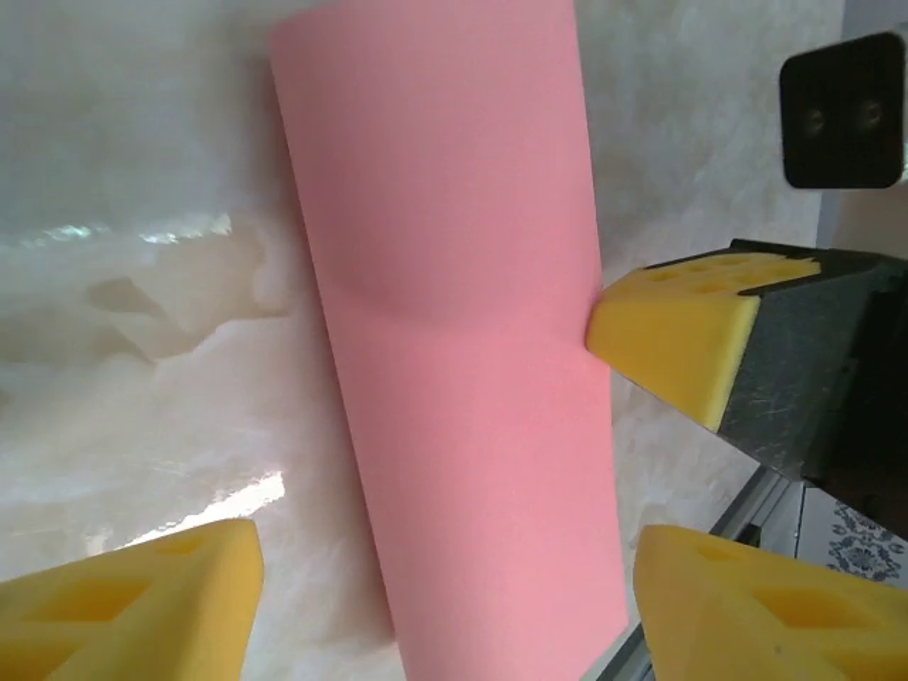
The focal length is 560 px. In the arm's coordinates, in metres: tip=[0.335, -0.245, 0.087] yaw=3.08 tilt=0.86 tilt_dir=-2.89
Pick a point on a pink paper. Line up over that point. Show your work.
Pink paper: pixel (433, 112)
Where the gripper would land: (239, 439)
Gap right in the picture: about 0.022 m
Gap up in the picture: about 0.075 m
Picture right, in the arm's axes = (cos(yaw), sin(yaw)) = (cos(3.08), sin(3.08)) = (-0.998, 0.062)
Picture up, in the arm's axes = (-sin(yaw), cos(yaw)) = (-0.062, -0.998)
Move = gap right * picture right + gap up * picture up = 0.022 * (-0.998, 0.062) + 0.075 * (-0.062, -0.998) = (-0.027, -0.073) m
New position = tip + move = (0.335, -0.245) + (-0.027, -0.073) = (0.308, -0.318) m
Distance to move = sqrt((-0.027)^2 + (-0.073)^2) = 0.078 m
Lined up before the move (within 0.02 m)? 0.078 >= 0.02, so no
